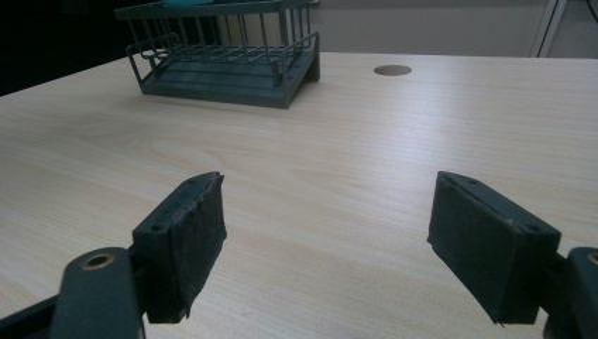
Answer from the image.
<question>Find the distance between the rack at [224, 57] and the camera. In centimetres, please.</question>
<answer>I'd say 39.5 cm.</answer>
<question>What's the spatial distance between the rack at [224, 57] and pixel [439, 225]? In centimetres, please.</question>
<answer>Roughly 37.0 cm.</answer>
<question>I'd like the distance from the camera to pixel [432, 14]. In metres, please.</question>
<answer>Close to 1.413 m.</answer>
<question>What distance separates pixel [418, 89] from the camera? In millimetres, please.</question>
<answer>348 mm or so.</answer>
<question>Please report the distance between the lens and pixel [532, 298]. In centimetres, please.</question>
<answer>Estimated at 6.8 cm.</answer>
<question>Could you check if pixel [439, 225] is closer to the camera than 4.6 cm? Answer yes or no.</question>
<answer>No.</answer>
